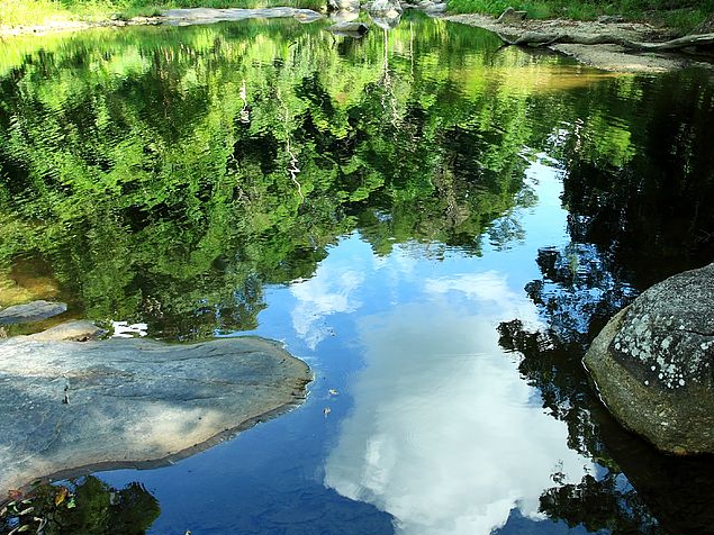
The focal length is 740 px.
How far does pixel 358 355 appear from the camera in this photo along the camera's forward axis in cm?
596

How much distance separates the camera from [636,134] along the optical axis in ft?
41.4

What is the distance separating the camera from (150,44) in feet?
95.0

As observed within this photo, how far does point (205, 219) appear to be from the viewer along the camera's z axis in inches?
359

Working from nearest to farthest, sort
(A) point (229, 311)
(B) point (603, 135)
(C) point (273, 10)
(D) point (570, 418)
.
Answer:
(D) point (570, 418), (A) point (229, 311), (B) point (603, 135), (C) point (273, 10)

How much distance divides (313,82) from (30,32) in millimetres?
21683

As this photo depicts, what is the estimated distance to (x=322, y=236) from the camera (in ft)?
28.6

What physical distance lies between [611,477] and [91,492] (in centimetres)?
305

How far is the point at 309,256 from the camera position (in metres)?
8.09

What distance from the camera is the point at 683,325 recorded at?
460 cm

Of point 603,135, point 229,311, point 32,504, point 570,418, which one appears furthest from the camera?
point 603,135

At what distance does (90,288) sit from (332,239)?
8.76 ft

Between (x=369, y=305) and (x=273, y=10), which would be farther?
(x=273, y=10)

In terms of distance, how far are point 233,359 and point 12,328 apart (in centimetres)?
212

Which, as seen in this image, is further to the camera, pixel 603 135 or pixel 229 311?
pixel 603 135

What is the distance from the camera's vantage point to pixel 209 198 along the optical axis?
9.94 metres

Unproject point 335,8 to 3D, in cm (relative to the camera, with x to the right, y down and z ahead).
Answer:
(-134, -1680, 4813)

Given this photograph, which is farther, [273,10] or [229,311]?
[273,10]

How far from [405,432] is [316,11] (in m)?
46.9

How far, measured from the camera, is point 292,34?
3315 centimetres

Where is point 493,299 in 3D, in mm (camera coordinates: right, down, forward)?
(1295, 304, 6933)

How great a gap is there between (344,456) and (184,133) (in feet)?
33.6

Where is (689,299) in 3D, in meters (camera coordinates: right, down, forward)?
(2.22, 0.21, 4.78)
